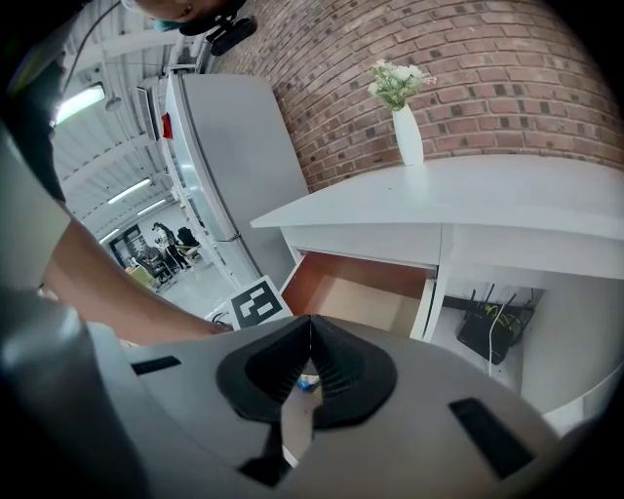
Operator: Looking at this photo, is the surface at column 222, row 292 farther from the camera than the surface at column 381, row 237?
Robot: yes
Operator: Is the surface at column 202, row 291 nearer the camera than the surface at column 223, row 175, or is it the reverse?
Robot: surface at column 223, row 175
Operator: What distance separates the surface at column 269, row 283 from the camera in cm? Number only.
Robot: 17.6
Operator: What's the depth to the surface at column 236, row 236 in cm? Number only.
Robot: 58.7
